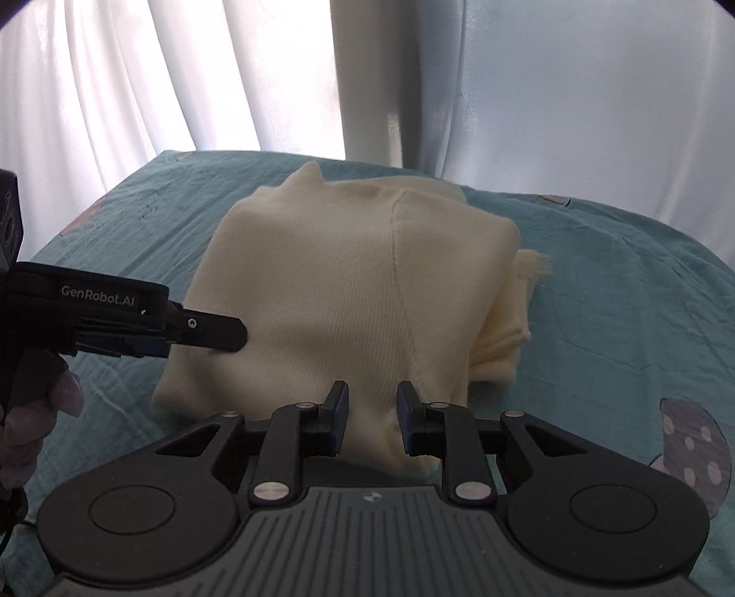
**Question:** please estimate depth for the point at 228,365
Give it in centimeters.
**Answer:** 16.7 centimeters

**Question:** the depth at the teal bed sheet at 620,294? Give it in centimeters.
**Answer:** 23.5 centimeters

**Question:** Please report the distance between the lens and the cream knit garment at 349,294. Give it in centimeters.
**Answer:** 18.4 centimeters

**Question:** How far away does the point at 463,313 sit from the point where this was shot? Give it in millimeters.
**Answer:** 169 millimeters

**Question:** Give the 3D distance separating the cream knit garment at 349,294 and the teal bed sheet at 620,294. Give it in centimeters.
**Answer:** 22.9 centimeters

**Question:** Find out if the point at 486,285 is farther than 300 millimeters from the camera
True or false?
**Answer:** False

